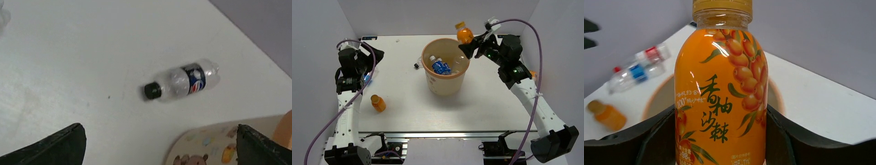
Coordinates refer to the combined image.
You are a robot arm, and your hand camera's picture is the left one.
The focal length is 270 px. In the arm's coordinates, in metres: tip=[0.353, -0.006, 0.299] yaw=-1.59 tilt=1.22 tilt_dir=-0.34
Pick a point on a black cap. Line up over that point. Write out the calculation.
Black cap: pixel (152, 91)
Where the gripper would land: (27, 147)
Error right in the picture ~ 0.182 m
Error up in the picture ~ 0.101 m
Picture right, in the arm's axes = (cos(yaw), sin(yaw)) = (cos(-1.59), sin(-1.59)) = (-0.019, -1.000)
Picture up, in the arm's axes = (-sin(yaw), cos(yaw)) = (1.000, -0.019)
Move = error right * picture right + error up * picture up = 0.182 * (-0.019, -1.000) + 0.101 * (1.000, -0.019) = (0.098, -0.184) m
Target = tip + move = (0.353, -0.006) + (0.098, -0.184) = (0.451, -0.190) m
Distance to move = sqrt(0.098**2 + (-0.184)**2) = 0.208 m
Lined up already (within 0.02 m)? 0.208 >= 0.02, so no
